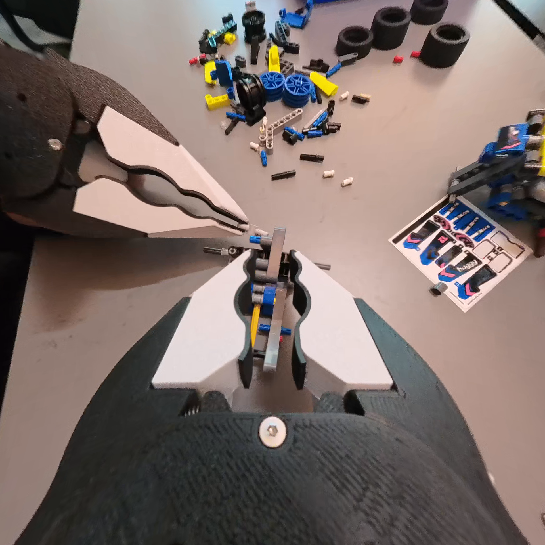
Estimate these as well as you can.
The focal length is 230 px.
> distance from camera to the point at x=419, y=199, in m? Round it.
0.21 meters
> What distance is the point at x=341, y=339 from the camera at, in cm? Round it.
8 centimeters
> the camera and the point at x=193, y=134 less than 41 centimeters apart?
yes
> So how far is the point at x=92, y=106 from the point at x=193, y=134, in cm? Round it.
14 centimeters
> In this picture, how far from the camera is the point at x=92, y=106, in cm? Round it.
13 centimeters
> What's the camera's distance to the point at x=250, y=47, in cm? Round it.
31 centimeters
